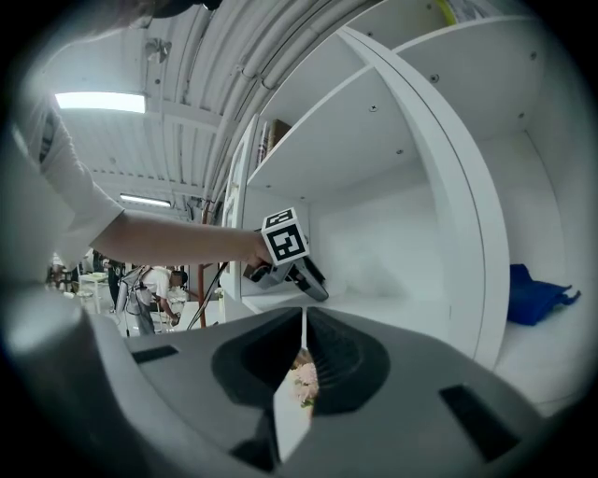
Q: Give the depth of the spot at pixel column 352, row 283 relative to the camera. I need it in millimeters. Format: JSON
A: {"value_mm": 360}
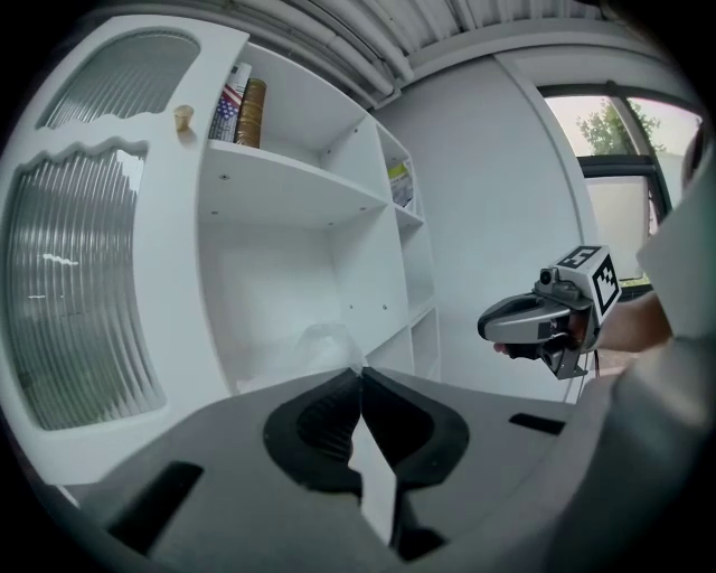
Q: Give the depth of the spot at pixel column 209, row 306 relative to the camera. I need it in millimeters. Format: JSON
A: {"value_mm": 291}
